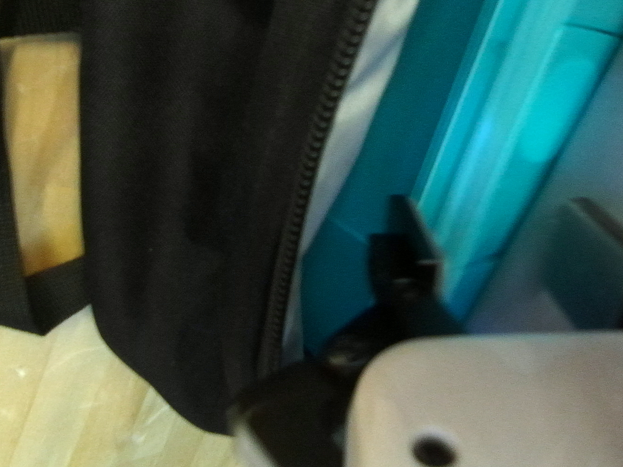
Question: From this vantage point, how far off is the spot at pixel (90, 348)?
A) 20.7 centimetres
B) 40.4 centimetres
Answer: A

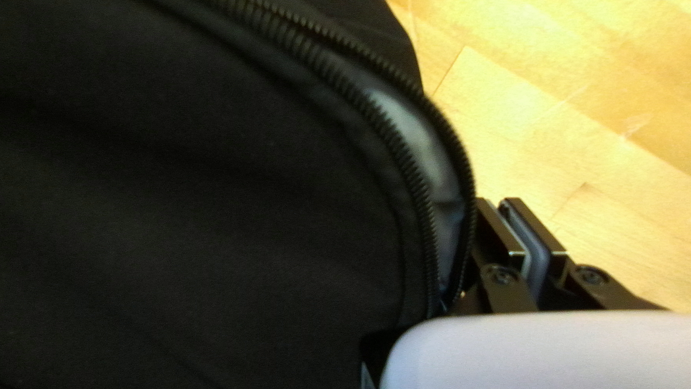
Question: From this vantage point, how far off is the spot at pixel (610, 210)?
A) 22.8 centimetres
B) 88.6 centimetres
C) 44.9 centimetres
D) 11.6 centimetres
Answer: A

